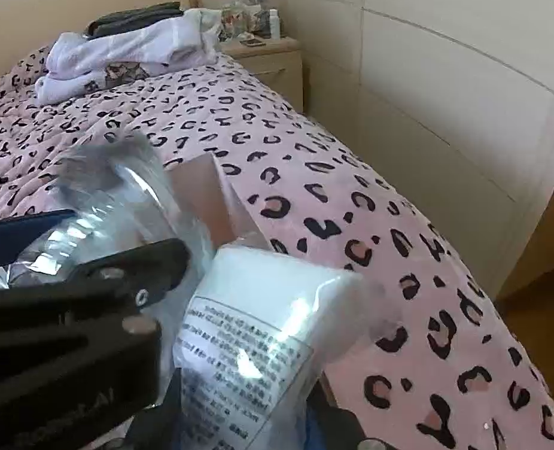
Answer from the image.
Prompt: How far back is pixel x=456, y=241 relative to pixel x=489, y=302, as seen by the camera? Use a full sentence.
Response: How much farther pixel x=456, y=241 is than pixel x=489, y=302 from the camera: 653mm.

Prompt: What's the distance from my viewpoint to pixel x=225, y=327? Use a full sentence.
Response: The distance between the lens and pixel x=225, y=327 is 97mm.

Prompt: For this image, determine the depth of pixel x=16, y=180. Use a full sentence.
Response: The camera's distance to pixel x=16, y=180 comes out to 530mm.

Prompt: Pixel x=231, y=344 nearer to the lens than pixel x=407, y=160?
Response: yes

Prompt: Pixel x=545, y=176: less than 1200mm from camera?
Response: yes

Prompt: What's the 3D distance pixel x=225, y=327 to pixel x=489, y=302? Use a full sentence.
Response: The distance from pixel x=225, y=327 to pixel x=489, y=302 is 374mm.

